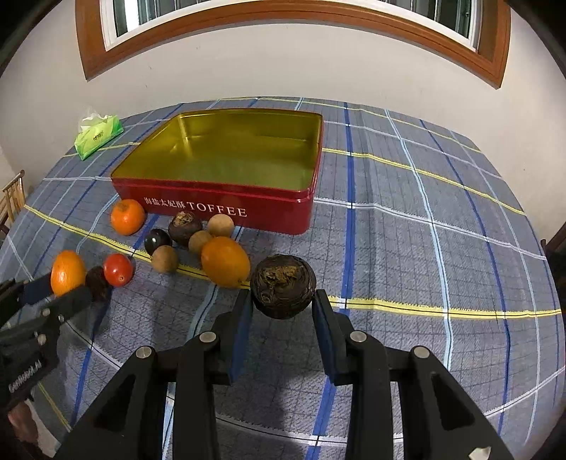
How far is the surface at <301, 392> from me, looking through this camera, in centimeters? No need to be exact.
12
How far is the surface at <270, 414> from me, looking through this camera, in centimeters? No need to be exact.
11
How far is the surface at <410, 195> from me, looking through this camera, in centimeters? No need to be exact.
24
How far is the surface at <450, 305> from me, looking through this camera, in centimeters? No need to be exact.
15
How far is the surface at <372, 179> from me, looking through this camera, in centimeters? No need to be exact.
25
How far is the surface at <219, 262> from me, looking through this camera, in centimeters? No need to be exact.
15
